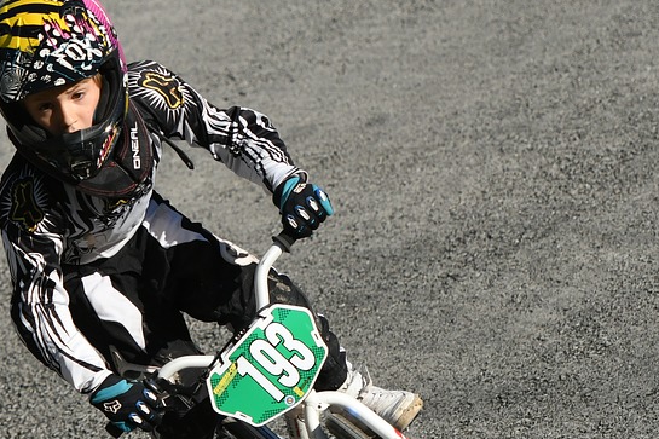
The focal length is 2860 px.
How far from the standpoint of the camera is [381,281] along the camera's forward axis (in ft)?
46.2

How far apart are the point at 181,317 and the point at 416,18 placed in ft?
26.2

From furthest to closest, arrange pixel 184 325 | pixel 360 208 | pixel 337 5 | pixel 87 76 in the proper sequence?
pixel 337 5, pixel 360 208, pixel 184 325, pixel 87 76

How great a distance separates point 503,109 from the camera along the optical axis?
1628 centimetres

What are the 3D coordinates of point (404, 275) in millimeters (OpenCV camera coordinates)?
(369, 274, 14121)

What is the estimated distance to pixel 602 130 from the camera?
1561 cm

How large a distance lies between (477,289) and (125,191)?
14.3ft

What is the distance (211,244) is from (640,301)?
3453mm

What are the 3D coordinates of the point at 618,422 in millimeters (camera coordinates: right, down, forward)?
(1175, 826, 11696)

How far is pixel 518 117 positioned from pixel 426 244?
1.84 m

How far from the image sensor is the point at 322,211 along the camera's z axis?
9449 mm

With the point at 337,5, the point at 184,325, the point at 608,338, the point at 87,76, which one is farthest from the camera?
the point at 337,5

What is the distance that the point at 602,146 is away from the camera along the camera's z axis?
15.4 meters

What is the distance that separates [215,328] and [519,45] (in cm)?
411

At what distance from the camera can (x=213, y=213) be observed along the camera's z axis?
15.6 meters

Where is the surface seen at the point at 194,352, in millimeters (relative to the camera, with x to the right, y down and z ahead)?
(-492, 483, 10396)

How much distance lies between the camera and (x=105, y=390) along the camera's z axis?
887cm

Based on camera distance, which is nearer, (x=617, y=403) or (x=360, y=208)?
(x=617, y=403)

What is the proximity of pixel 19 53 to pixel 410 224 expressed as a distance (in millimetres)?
6290

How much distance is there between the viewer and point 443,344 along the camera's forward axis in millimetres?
13050

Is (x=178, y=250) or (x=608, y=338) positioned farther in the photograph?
(x=608, y=338)

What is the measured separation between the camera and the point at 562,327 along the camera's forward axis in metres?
13.0
